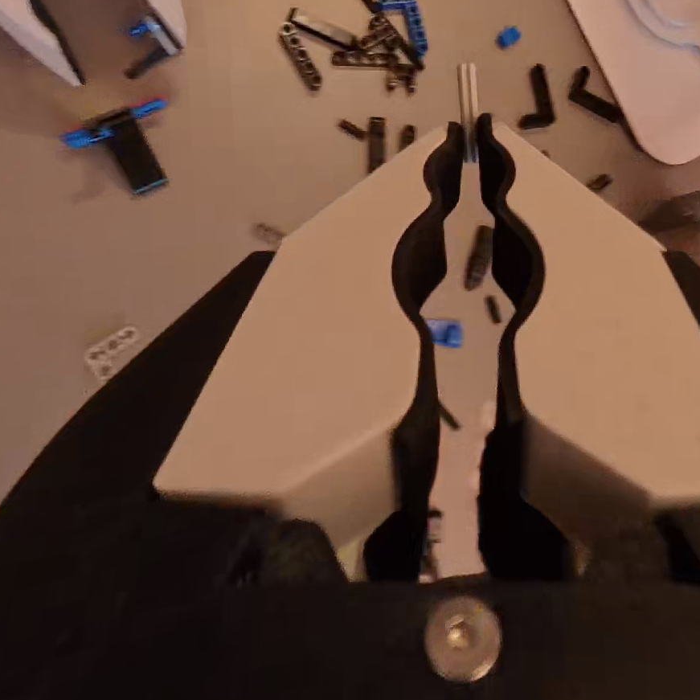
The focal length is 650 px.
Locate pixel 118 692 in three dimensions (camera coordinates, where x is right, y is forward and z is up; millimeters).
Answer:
(-15, 57, -23)

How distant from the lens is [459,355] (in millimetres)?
363

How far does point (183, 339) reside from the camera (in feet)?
0.29

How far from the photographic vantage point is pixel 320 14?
34.3 cm

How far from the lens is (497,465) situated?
14.29 inches

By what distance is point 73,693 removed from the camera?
0.06 meters

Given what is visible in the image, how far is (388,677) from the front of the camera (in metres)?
0.06

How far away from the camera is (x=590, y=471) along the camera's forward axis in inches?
2.67

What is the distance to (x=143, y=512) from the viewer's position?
0.236 feet

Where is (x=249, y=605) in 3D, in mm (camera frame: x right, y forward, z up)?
(-7, 60, -19)

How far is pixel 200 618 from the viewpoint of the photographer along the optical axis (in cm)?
6.0
